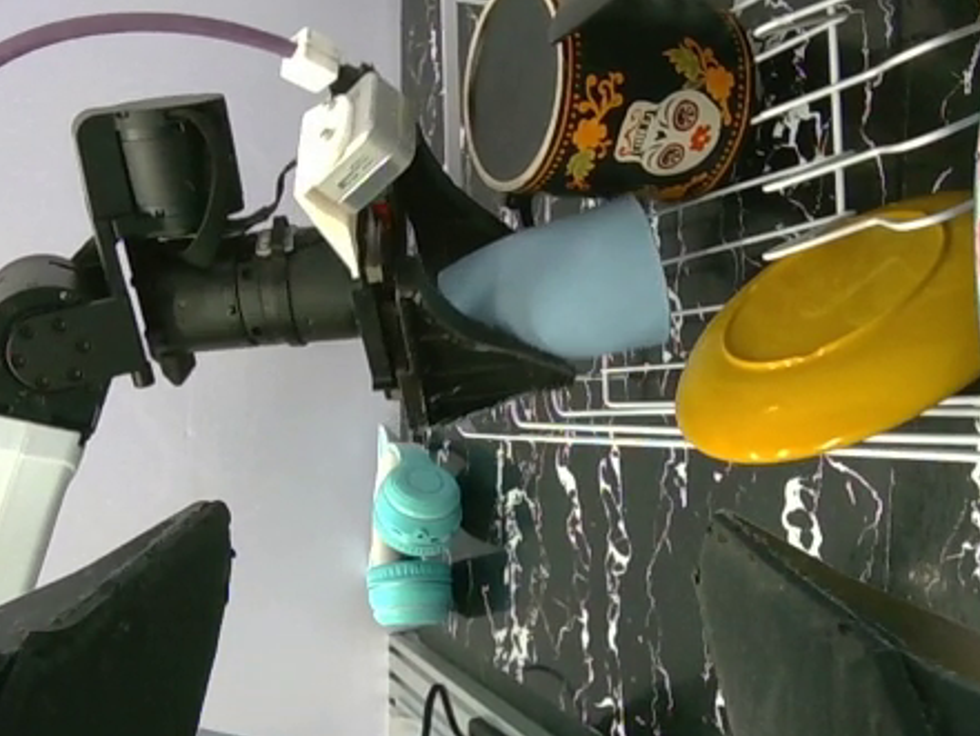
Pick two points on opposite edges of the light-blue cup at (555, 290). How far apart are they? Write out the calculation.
Actual size ~ 6.8 cm
Edges: (536, 227), (577, 359)
Size in pixels = sqrt((577 - 536)**2 + (359 - 227)**2) = 138 px
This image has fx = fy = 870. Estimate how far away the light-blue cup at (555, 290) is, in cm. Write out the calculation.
Depth = focal length * actual size / size in pixels = 870 * 6.8 / 138 = 42.9 cm
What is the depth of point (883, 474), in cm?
39.9
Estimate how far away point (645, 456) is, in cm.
55.6
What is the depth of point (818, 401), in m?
0.28
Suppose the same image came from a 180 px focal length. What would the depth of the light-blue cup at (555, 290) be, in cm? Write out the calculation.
Depth = focal length * actual size / size in pixels = 180 * 6.8 / 138 = 8.9 cm
